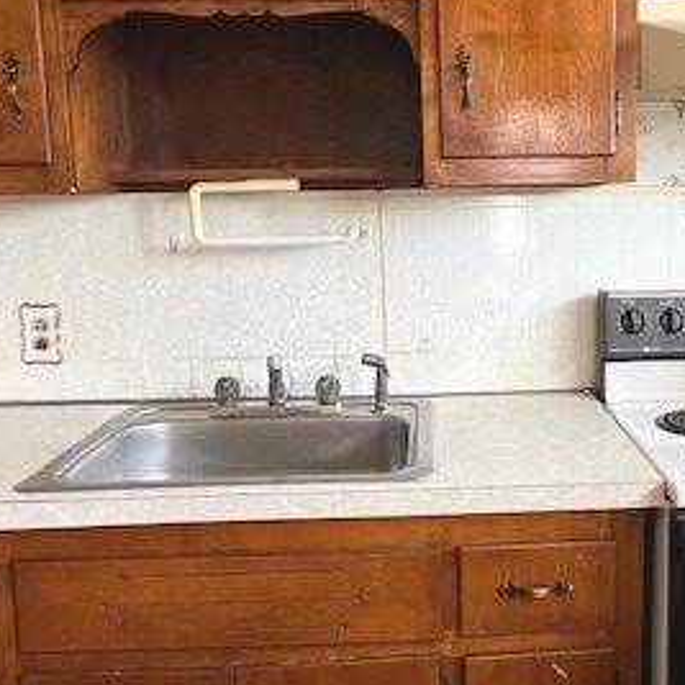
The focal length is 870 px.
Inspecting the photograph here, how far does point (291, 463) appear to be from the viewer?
6.25 feet

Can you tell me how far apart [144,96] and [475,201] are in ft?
2.44

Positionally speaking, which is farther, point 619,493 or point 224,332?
point 224,332

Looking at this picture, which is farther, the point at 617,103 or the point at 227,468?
the point at 227,468

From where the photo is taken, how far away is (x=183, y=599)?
1.44m

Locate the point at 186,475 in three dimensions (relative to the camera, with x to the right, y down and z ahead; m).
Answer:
(-0.32, 0.28, 1.93)

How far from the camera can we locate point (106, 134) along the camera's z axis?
1859 mm

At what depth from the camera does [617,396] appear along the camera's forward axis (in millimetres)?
1827

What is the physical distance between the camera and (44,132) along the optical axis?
166cm

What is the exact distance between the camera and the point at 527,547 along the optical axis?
136 centimetres

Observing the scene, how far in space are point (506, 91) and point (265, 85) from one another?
0.60 meters

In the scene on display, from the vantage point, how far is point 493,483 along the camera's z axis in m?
1.35

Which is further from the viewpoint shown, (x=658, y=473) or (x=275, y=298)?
(x=275, y=298)

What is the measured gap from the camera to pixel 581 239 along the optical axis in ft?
6.11

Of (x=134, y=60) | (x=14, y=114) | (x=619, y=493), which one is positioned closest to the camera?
(x=619, y=493)

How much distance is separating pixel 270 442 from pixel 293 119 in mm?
697

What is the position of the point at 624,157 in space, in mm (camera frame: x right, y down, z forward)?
(525, -343, 1538)

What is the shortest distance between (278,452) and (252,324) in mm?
289

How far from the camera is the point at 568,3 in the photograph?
1.50 m

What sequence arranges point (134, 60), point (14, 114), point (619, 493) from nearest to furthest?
point (619, 493) < point (14, 114) < point (134, 60)

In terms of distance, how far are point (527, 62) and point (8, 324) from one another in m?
1.25

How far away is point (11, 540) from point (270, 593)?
405 mm

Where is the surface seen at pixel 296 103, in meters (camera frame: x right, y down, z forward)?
(-0.09, -0.51, 1.91)
